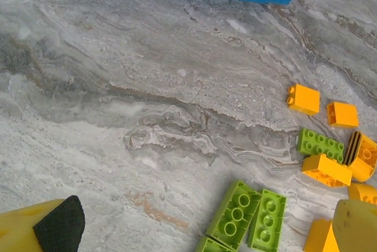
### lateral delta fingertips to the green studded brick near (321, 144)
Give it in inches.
right: 5.9in

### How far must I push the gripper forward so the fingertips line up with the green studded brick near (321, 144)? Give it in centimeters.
23.5cm

